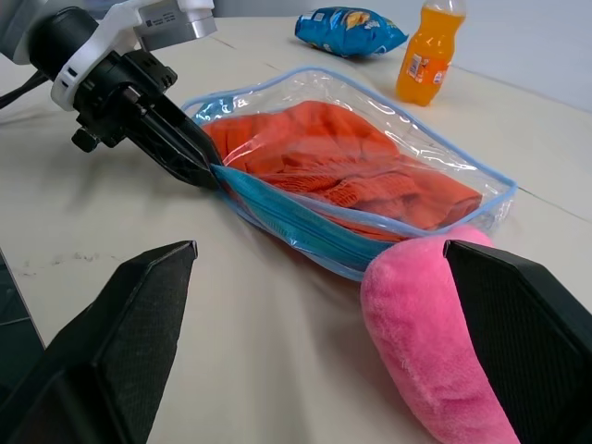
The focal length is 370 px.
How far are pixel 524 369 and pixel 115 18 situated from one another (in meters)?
0.256

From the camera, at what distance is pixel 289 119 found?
1.049ft

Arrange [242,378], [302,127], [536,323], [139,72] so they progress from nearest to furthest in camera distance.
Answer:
[536,323]
[242,378]
[139,72]
[302,127]

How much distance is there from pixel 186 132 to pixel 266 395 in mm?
179

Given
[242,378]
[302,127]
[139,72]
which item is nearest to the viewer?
[242,378]

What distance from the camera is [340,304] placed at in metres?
0.219

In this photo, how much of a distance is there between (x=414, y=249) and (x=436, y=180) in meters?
0.133

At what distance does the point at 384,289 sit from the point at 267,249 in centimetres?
11.3

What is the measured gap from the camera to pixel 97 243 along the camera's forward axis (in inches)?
9.26

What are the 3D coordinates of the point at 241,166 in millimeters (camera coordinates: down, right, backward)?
(-42, -39, -282)

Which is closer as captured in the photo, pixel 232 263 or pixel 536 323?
pixel 536 323

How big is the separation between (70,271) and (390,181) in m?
0.215

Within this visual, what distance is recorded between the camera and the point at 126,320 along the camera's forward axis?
62mm

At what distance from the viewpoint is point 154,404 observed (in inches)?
2.85

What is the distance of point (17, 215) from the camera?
0.246 meters

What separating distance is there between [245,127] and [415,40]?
32.4 centimetres

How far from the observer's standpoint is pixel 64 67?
0.714 ft

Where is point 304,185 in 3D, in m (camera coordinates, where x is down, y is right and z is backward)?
(-0.024, 0.009, -0.248)

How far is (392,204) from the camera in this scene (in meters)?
0.243

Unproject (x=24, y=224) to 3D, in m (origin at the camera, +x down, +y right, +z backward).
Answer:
(0.002, -0.179, -0.241)

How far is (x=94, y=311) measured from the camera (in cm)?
6.3

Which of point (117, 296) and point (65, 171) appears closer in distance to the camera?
point (117, 296)
